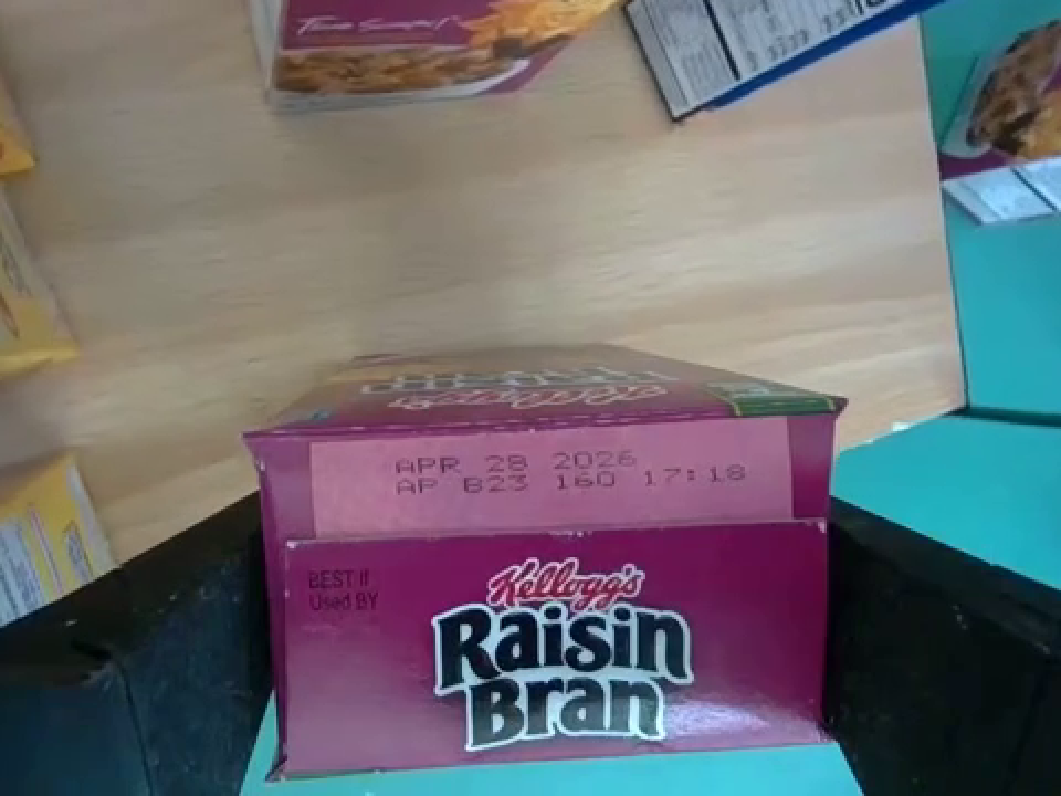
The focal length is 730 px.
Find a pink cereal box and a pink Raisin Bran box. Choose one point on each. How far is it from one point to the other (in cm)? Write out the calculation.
Pink cereal box: at (390, 51), depth ~ 16.3 cm
Pink Raisin Bran box: at (542, 505), depth ~ 8.7 cm
Offset in the image plane ~ 9.5 cm
Depth offset = 16.3 - 8.7 = 7.6 cm
Total distance = sqrt(offset in the image plane**2 + depth offset**2) = sqrt(9.5**2 + 7.6**2) = 12.2 cm
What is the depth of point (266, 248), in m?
0.19
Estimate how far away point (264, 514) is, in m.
0.09
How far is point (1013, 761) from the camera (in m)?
0.07
